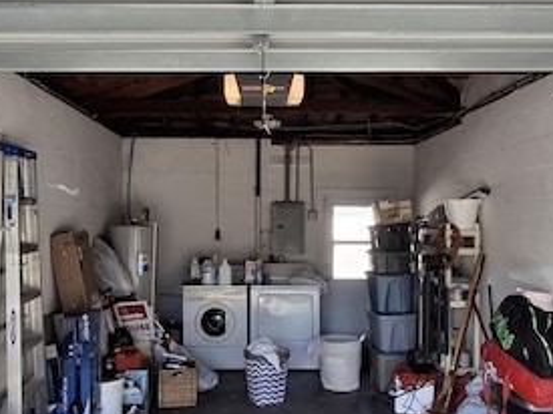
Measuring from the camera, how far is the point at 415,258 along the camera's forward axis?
5204 mm

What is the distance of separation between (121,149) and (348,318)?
11.1 feet

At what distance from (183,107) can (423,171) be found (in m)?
2.80

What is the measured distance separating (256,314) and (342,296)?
1.36m

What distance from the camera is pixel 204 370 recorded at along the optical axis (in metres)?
5.13

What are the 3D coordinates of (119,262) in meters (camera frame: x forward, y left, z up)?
(5.14, 1.55, -0.55)

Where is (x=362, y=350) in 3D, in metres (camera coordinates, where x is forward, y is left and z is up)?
(5.80, -0.91, -1.56)

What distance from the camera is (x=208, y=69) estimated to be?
7.97ft

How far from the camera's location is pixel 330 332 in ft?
21.7

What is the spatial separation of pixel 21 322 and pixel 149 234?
228 centimetres

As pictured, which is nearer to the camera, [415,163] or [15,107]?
[15,107]

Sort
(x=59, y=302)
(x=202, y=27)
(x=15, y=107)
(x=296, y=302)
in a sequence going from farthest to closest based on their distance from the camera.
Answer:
(x=296, y=302)
(x=59, y=302)
(x=15, y=107)
(x=202, y=27)

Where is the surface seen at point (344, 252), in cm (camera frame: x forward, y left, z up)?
(660, -80, -57)

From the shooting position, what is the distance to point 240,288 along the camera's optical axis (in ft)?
18.4

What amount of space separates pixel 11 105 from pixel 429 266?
12.1 ft

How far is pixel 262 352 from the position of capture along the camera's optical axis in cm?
477

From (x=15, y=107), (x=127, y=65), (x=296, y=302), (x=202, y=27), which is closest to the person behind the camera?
(x=202, y=27)

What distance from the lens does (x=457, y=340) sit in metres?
4.41

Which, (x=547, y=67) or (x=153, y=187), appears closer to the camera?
(x=547, y=67)

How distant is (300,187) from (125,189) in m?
2.10

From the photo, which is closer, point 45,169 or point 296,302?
point 45,169

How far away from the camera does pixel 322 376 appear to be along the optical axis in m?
5.22

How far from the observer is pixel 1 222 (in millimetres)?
3182
